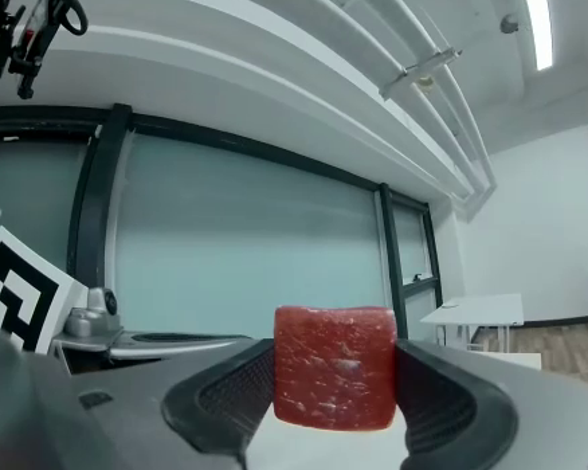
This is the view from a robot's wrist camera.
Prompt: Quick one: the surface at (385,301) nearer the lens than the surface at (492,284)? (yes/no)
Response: yes

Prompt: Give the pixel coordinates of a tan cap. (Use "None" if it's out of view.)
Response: None

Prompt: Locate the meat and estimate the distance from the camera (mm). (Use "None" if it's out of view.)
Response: (334,367), 95 mm

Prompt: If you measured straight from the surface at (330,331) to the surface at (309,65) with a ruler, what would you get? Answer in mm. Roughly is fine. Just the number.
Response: 1062

